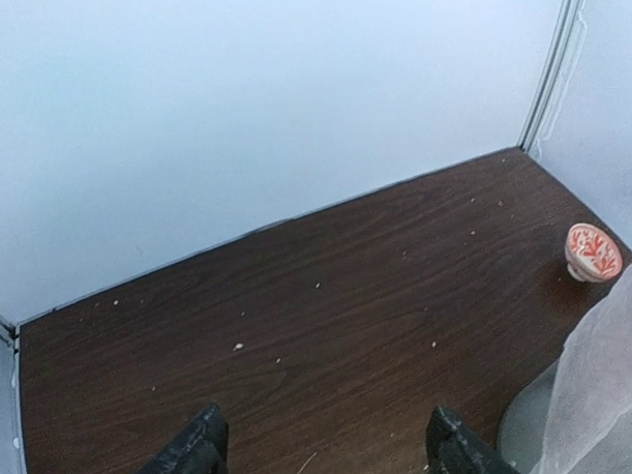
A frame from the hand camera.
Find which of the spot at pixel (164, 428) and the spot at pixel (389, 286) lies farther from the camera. My answer is the spot at pixel (389, 286).
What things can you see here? A small patterned bowl, a bin-like container with a whitish liner, dark gripper tips, a wood-look surface and pale panels.
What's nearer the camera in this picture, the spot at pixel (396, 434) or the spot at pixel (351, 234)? The spot at pixel (396, 434), I think.
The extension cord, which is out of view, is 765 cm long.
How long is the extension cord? 765 cm
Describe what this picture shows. A gripper's dark tips point over a mostly empty, speckled surface bordered by pale panels, with a small bowl and a container draped in translucent whitish material on the right.
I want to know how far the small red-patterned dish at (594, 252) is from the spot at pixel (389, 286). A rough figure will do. The distance is about 392mm.
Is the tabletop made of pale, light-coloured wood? No, the wood-look surface is dark brown.
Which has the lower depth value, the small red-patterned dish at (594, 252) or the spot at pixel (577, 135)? The small red-patterned dish at (594, 252) is closer to the camera.
